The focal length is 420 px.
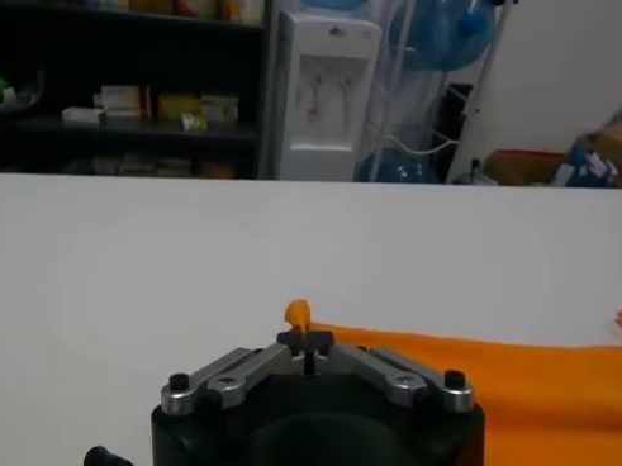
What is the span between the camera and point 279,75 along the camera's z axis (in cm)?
148.6

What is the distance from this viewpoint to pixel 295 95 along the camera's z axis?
1.422m

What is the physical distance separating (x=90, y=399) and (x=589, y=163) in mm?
2129

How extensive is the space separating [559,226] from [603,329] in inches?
7.21

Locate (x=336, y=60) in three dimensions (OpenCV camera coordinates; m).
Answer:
(0.082, -0.569, 1.382)

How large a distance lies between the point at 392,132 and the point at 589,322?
168.2 centimetres

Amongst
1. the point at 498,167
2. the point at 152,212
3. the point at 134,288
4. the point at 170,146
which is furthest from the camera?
the point at 498,167

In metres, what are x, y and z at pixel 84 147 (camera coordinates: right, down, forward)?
(-0.938, -0.353, 1.659)

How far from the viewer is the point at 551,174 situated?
2.148 m

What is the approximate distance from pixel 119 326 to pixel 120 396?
0.201ft

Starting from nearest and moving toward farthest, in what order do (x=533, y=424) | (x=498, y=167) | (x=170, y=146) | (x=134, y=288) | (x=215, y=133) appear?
(x=533, y=424) → (x=134, y=288) → (x=215, y=133) → (x=170, y=146) → (x=498, y=167)

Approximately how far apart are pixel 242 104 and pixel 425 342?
61.97 inches

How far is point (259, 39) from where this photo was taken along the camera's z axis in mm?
1619

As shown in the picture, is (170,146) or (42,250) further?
(170,146)

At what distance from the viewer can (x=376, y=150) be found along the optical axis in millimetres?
1699

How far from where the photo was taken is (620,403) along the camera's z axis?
0.952 feet

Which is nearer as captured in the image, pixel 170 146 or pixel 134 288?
pixel 134 288

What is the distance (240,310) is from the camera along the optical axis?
323mm

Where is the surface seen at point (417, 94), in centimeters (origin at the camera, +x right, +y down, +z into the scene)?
(47.2, -61.8, 189.4)

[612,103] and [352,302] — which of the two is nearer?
[352,302]

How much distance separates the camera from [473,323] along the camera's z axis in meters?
0.350

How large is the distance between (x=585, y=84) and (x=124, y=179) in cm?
223.9

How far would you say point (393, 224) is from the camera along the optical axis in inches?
18.41
